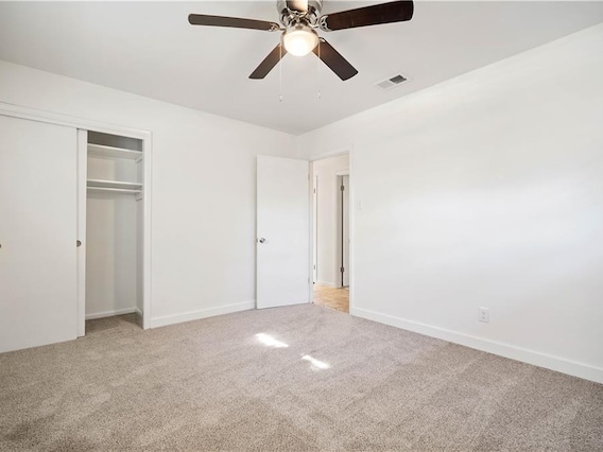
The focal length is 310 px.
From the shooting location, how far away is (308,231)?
14.5 feet

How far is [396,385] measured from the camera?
2.11 m

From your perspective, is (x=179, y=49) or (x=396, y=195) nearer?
(x=179, y=49)

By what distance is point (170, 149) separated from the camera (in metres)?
3.37

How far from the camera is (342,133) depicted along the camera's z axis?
3.96 meters

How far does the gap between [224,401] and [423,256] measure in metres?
2.25

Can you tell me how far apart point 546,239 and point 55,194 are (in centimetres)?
407

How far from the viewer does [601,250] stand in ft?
7.29

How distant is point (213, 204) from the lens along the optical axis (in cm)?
371

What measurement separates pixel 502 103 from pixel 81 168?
12.3 feet

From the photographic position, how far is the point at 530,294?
2503 mm

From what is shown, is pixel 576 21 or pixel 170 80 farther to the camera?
pixel 170 80

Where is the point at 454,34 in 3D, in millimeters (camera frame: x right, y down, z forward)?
(1075, -1349, 2255)

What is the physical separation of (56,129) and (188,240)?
1.58 metres

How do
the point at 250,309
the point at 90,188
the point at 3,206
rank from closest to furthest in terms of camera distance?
the point at 3,206 → the point at 90,188 → the point at 250,309

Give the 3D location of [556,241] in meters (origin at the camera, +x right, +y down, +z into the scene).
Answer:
(1.87, 0.11, 2.39)

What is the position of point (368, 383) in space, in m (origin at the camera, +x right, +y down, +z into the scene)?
(0.45, 1.06, 2.13)

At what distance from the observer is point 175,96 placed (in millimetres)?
3182

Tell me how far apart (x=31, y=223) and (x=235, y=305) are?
2206 mm

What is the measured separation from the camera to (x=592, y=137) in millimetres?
2261

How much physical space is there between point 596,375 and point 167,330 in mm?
3490

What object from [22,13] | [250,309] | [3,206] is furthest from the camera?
[250,309]

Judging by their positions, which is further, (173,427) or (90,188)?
(90,188)
